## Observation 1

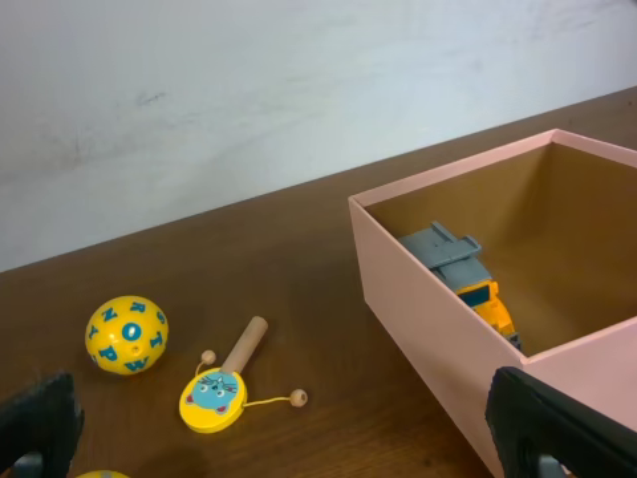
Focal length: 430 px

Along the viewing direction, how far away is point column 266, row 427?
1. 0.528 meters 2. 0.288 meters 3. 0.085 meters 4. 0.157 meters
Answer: 2
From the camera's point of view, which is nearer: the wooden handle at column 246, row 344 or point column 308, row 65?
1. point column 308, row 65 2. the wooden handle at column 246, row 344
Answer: 2
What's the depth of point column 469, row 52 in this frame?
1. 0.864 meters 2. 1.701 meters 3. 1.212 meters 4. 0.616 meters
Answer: 4
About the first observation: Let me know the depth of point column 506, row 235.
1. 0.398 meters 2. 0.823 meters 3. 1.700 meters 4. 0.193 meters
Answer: 1
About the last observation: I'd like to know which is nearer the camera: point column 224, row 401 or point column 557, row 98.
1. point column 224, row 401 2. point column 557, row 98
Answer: 1
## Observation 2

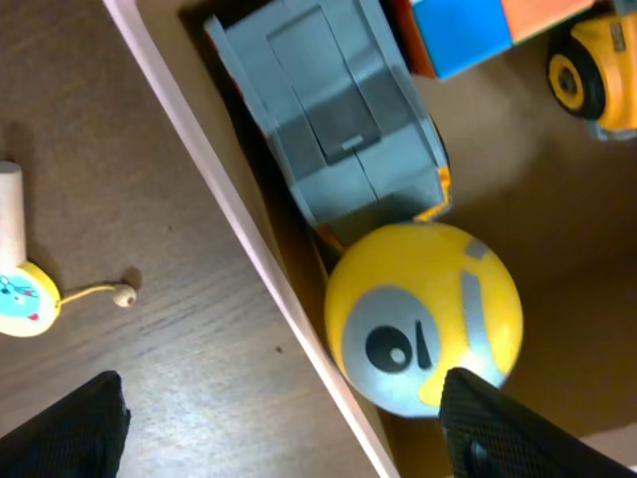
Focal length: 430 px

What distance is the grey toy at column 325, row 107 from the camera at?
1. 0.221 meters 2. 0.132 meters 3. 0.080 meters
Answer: 2
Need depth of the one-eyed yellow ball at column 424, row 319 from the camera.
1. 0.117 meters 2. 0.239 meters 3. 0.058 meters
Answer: 1
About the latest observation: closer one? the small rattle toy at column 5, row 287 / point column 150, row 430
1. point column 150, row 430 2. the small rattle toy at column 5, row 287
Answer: 2
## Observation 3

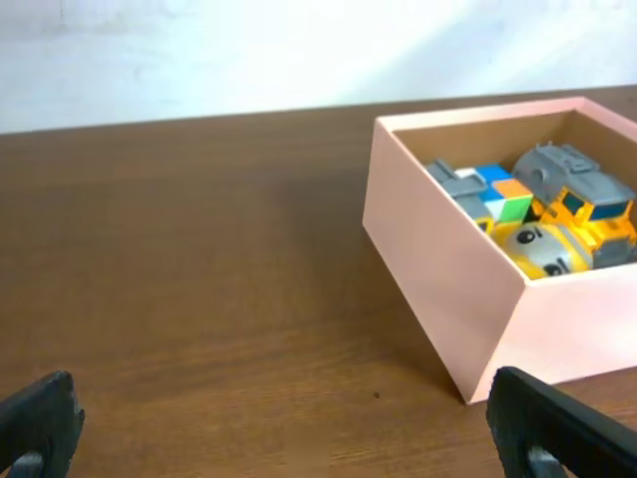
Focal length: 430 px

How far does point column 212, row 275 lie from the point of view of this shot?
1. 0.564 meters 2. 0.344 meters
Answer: 2
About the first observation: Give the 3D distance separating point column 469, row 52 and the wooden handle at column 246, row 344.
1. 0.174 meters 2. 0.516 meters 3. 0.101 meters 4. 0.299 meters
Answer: 2
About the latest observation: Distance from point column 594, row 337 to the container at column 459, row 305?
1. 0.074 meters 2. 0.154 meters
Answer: 1
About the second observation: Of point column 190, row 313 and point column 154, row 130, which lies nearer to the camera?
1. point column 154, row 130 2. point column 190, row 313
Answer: 1
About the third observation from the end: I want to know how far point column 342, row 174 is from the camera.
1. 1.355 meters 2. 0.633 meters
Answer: 2
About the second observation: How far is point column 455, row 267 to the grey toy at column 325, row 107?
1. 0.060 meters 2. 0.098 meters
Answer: 1
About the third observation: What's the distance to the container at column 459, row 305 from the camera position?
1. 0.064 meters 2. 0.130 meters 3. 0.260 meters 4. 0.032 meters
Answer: 3
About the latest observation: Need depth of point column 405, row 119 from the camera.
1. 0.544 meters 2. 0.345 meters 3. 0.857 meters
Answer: 2
